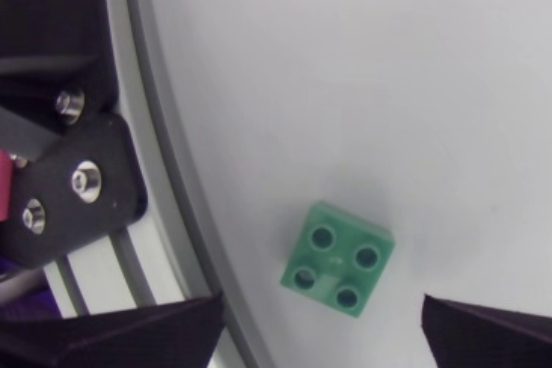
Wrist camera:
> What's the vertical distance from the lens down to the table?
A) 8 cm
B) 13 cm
B
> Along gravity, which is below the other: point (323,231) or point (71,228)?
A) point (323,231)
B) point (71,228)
A
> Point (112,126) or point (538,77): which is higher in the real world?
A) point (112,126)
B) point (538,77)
A
